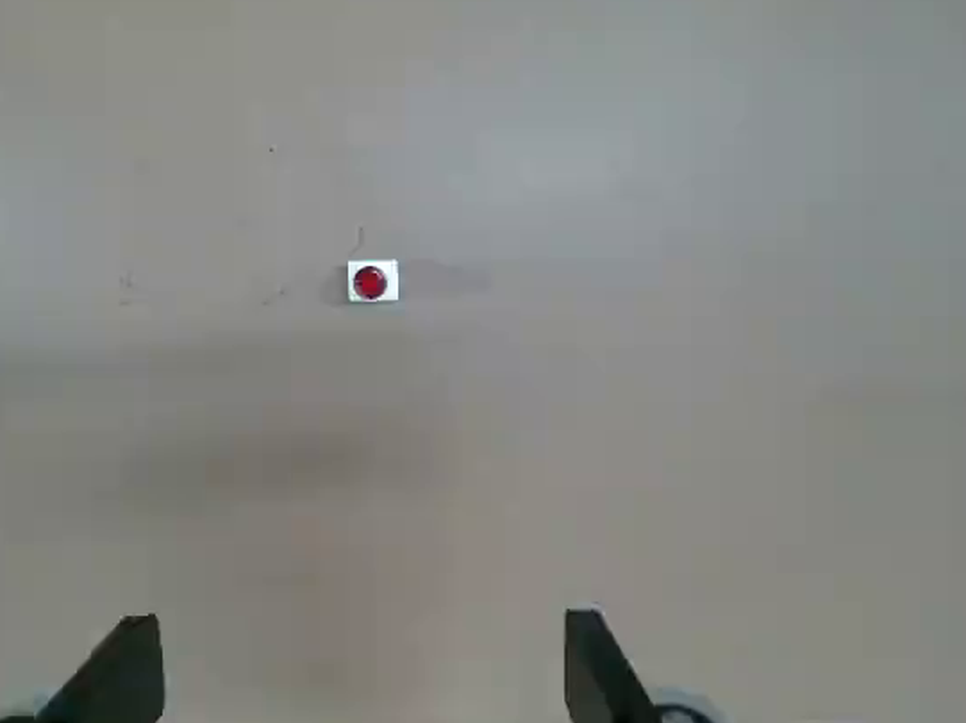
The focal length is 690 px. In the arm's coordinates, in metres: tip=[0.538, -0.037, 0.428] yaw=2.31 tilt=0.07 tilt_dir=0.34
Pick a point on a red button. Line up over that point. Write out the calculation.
Red button: pixel (372, 282)
Going straight down, the gripper lands at: (412, 350)
Error right in the picture: about -0.027 m
Error up in the picture: about 0.060 m
Picture right, in the arm's axes = (cos(yaw), sin(yaw)) = (cos(2.31), sin(2.31)) = (-0.674, 0.739)
Picture up, in the arm's axes = (-sin(yaw), cos(yaw)) = (-0.739, -0.674)
Move = error right * picture right + error up * picture up = -0.027 * (-0.674, 0.739) + 0.060 * (-0.739, -0.674) = (-0.026, -0.060) m
Target = tip + move = (0.538, -0.037) + (-0.026, -0.060) = (0.512, -0.097) m
Distance to move = sqrt((-0.026)^2 + (-0.060)^2) = 0.065 m
Lined up to begin with (within 0.02 m)? 0.065 >= 0.02, so no
